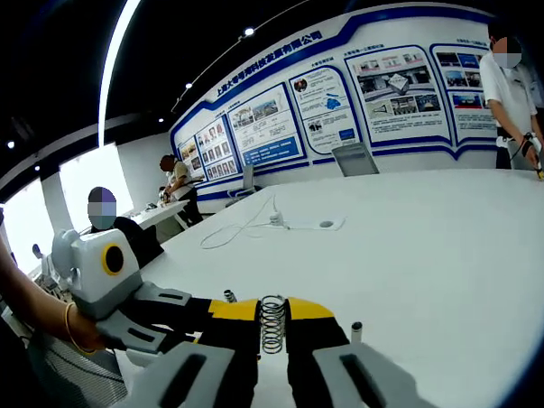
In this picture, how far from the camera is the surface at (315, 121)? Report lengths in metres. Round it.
2.10 metres
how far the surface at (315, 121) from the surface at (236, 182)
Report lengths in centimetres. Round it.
183 centimetres
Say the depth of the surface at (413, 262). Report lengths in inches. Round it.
10 inches
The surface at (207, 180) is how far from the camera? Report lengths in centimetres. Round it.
392 centimetres
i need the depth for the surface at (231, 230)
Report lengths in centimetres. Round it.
69 centimetres
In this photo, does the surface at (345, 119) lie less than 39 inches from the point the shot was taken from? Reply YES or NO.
NO
